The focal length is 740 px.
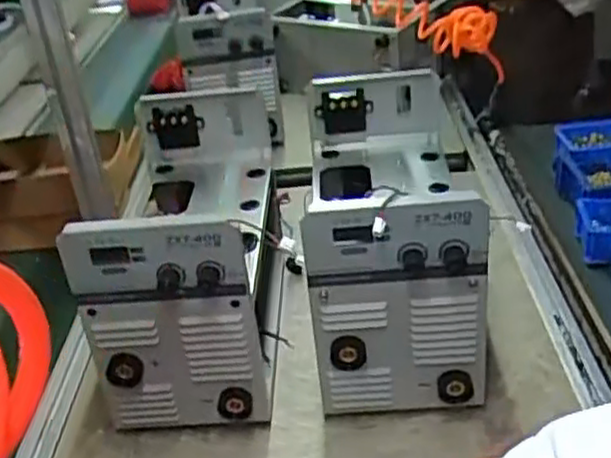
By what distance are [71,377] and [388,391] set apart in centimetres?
34.7

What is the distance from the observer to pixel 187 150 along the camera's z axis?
1.074m

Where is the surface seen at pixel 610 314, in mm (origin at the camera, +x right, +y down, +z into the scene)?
(396, 111, 967)

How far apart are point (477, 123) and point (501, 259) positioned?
516 mm

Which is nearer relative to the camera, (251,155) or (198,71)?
(251,155)

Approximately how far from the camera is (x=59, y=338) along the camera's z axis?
787mm

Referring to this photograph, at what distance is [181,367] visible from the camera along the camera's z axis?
805 mm

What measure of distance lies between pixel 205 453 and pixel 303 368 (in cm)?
16.4

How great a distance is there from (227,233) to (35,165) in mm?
790

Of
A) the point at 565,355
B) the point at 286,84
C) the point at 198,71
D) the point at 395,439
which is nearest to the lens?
the point at 395,439

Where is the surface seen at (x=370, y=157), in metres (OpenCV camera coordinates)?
(0.094, -0.103, 1.075)

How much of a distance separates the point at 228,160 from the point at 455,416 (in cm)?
49.2

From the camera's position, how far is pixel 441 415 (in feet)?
2.718

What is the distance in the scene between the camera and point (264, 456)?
0.829m

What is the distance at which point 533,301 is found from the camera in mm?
993

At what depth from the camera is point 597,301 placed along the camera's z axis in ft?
3.278

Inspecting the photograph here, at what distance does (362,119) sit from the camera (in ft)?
3.582

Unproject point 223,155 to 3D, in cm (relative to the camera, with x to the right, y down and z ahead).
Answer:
(-11.9, -10.7, 107.9)

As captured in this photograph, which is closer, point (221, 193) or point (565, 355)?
point (565, 355)

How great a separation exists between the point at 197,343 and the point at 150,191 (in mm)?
395

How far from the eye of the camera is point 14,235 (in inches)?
48.13

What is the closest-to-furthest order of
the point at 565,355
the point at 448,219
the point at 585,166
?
the point at 448,219 → the point at 565,355 → the point at 585,166

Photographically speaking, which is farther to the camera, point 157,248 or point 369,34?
point 369,34
